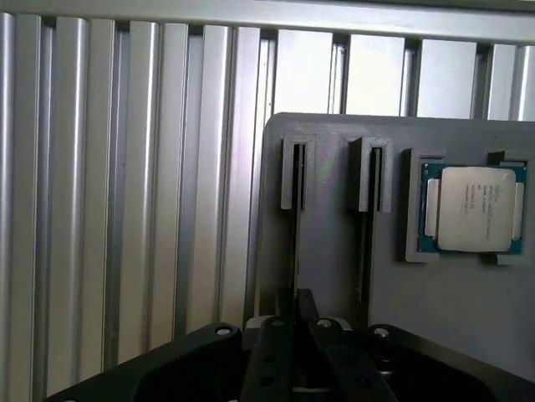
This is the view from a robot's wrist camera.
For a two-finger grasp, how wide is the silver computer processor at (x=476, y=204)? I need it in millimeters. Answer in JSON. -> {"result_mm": 38}
